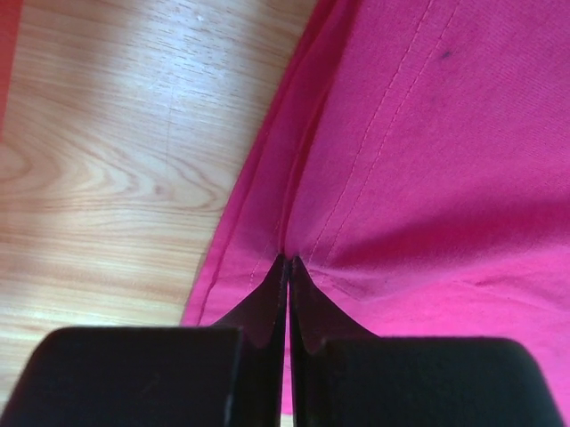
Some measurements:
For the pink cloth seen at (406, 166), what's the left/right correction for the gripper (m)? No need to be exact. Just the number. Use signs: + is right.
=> +0.04
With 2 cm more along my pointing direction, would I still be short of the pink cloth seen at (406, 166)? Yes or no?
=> No.
